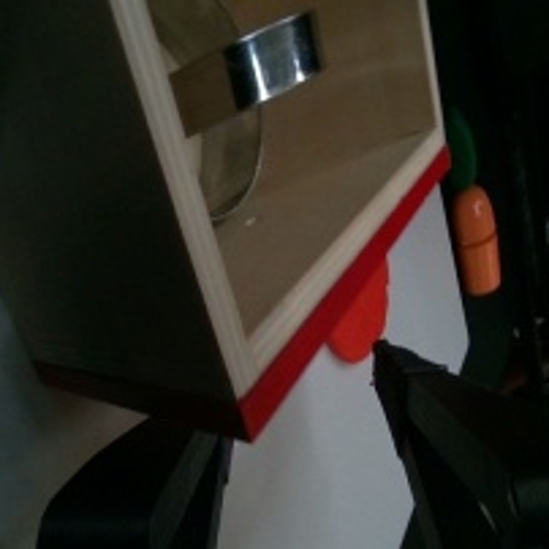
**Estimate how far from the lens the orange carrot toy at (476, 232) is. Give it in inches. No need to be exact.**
12

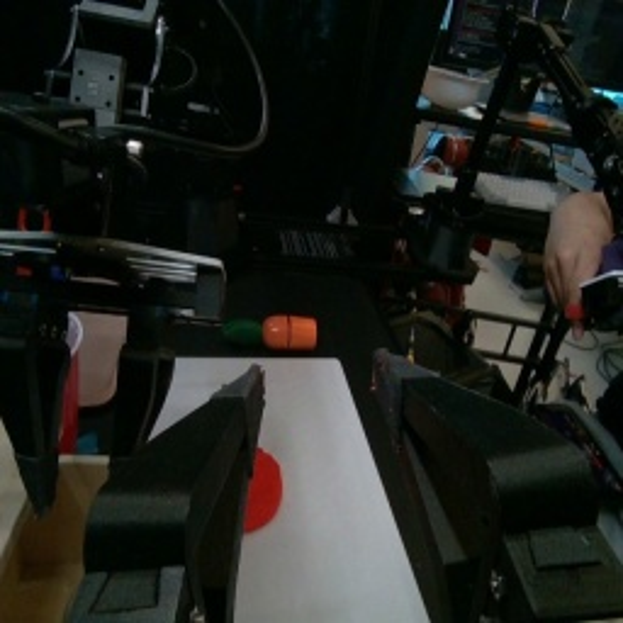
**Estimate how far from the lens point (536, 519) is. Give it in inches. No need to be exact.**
3

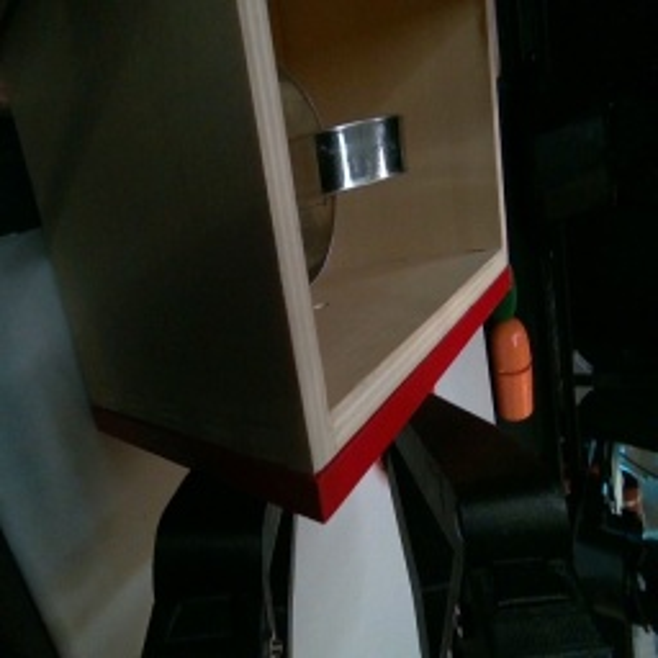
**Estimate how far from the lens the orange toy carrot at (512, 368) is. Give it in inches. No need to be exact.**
13

